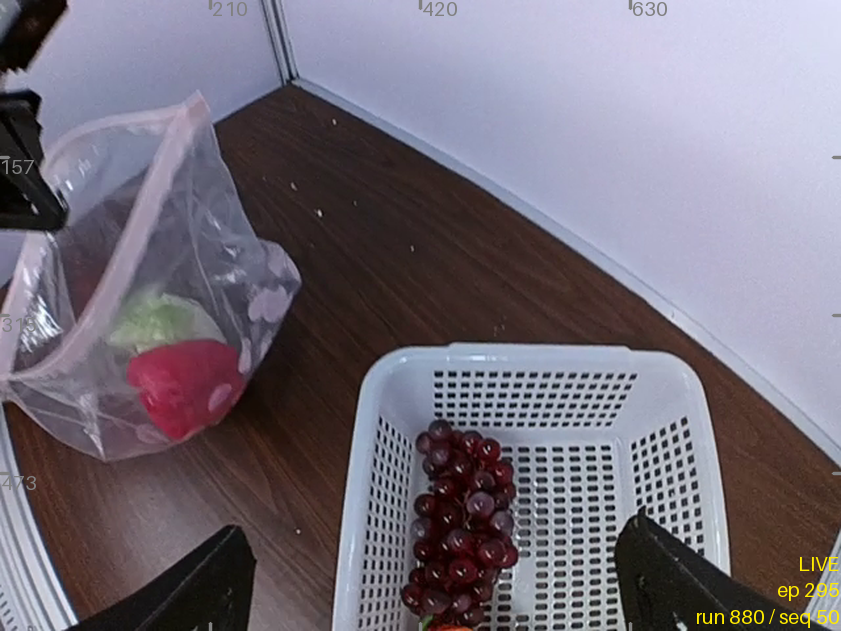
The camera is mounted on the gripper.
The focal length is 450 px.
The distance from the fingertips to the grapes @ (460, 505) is 25.4 cm.
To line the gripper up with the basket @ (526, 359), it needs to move 7.0 cm right.
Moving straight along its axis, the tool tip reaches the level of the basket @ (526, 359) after 21.8 cm.
